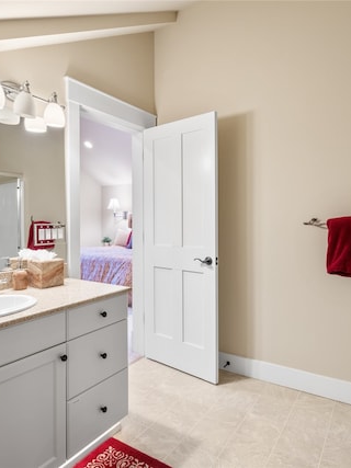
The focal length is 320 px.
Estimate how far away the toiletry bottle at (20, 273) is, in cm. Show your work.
Edges: (19, 257), (20, 290)
Actual size ≈ 19.2 cm
Apparent size = √((20 − 19)² + (290 − 257)²) = 33 px
Depth = focal length × actual size ÷ apparent size = 320 × 19.2 ÷ 33 = 186.2 cm
